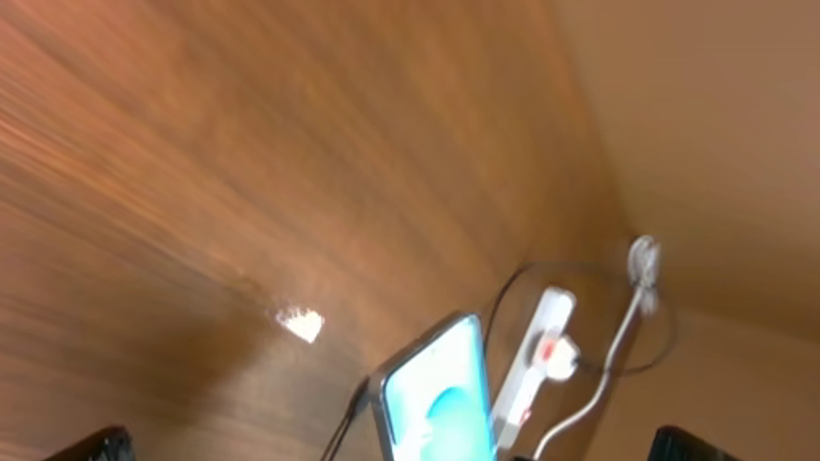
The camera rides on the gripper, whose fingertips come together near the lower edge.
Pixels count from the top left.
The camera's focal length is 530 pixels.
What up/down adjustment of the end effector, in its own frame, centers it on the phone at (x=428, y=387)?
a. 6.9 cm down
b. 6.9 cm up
a.

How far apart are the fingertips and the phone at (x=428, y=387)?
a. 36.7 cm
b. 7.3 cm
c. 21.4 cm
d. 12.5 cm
d.

